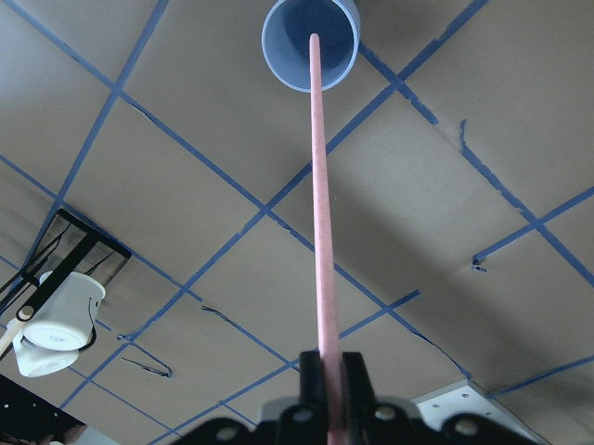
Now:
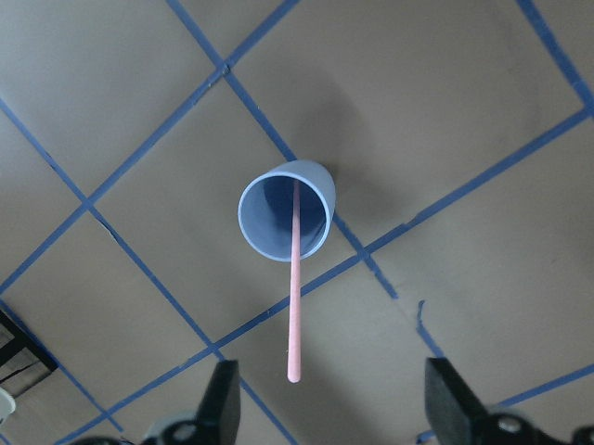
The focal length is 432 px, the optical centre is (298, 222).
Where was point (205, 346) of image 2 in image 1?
[258, 209]
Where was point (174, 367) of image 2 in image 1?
[233, 234]
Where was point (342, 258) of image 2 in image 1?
[375, 92]
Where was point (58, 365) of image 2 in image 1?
[132, 253]
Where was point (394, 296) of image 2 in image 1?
[434, 121]
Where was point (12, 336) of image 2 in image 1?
[84, 234]
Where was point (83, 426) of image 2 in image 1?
[167, 303]
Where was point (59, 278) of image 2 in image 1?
[111, 171]
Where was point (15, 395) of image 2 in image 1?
[102, 284]
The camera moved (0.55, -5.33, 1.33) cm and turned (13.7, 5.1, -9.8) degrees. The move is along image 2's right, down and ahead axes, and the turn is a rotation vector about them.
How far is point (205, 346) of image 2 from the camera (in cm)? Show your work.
Match in image 1: (258, 209)
Lens distortion: small
Corrected for the turn = (258, 209) rotated by (-13.7, -5.1, 9.8) degrees = (211, 303)
Parallax in y = 303 - 346 = -43 px
Pixels from centre = 303 - 222 = 81 px
Depth = (focal length * move down - pixels from centre * move ahead) / parallax = (432 * (-5.33) - 81 * 1.33) / (-43) = (-2302.56 - 107.73) / (-43) = -2410.29 / (-43) = 56.1 cm
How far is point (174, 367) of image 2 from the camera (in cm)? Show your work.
Match in image 1: (233, 234)
Lens distortion: small
Corrected for the turn = (233, 234) rotated by (-13.7, -5.1, 9.8) degrees = (180, 325)
Parallax in y = 325 - 367 = -42 px
Pixels from centre = 325 - 222 = 103 px
Depth = (focal length * move down - pixels from centre * move ahead) / parallax = (432 * (-5.33) - 103 * 1.33) / (-42) = (-2302.56 - 136.99) / (-42) = -2439.55 / (-42) = 58.1 cm
